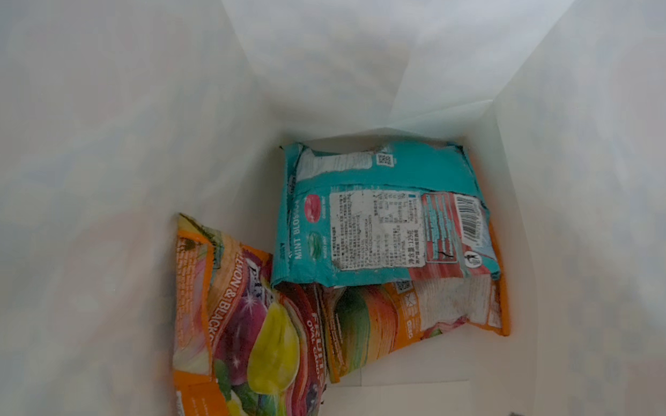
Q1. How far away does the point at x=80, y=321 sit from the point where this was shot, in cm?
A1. That's 13.5 centimeters.

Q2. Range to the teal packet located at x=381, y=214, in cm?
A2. 22.5 centimeters or so.

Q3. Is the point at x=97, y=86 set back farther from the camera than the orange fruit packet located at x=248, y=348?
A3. nope

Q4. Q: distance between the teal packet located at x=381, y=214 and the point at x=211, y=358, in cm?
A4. Looks like 12.0 centimeters.

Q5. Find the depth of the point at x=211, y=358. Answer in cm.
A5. Depth: 16.6 centimeters.

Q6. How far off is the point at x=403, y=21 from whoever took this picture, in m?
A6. 0.147 meters or so.

